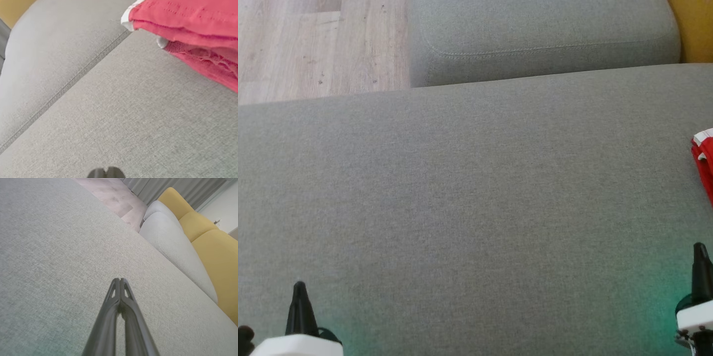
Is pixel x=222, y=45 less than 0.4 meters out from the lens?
Yes

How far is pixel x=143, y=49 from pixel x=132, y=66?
0.031 meters

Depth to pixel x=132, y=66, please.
0.335 meters

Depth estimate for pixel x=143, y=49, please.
0.354 meters

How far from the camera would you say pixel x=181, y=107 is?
0.222 meters

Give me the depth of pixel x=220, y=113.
0.195 meters

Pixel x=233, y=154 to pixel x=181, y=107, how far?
0.064 meters

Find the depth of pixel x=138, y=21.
0.237 meters

